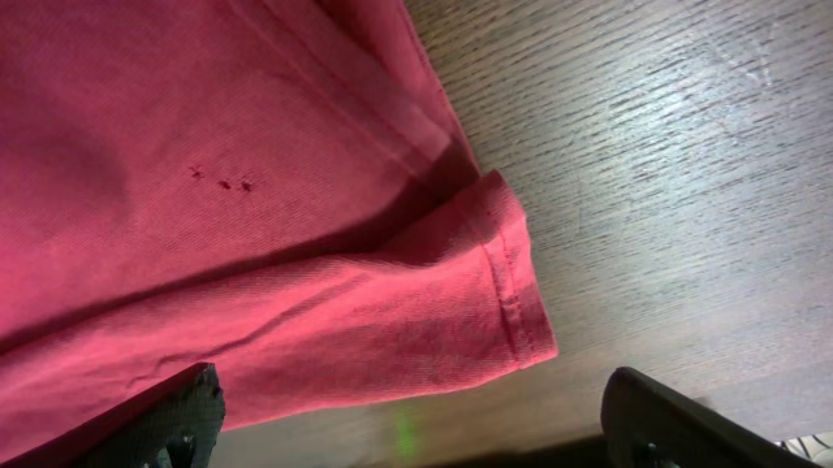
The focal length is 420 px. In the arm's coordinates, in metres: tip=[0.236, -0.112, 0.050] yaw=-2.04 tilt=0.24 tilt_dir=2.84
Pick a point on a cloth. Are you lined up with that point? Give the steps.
Cloth: at (258, 225)
Going straight down, the gripper lands at: (407, 253)
Offset right in the picture ≈ -0.048 m
Offset up in the picture ≈ 0.005 m
Picture right, in the arm's axes = (cos(yaw), sin(yaw)) = (cos(-2.04), sin(-2.04)) = (-0.452, -0.892)
Picture up, in the arm's axes = (-sin(yaw), cos(yaw)) = (0.892, -0.452)
Move = offset right × picture right + offset up × picture up = -0.048 × (-0.452, -0.892) + 0.005 × (0.892, -0.452) = (0.026, 0.041) m
Target = tip + move = (0.236, -0.112) + (0.026, 0.041) = (0.262, -0.071) m
Distance to move = √(0.026² + 0.041²) = 0.049 m
Lined up (within 0.02 m)? 0.049 ≥ 0.02, so no
